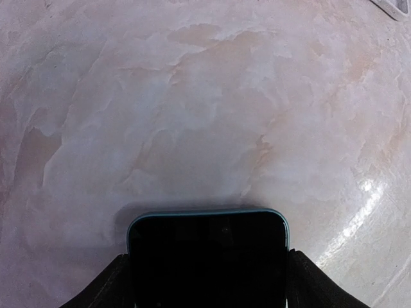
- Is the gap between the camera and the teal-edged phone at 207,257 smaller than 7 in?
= Yes.
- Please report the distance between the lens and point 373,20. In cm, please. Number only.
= 12.2
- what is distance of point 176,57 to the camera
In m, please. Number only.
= 0.110
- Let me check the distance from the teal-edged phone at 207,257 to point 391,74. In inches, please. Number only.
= 6.6
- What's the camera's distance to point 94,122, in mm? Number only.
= 105
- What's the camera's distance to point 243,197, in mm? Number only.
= 104
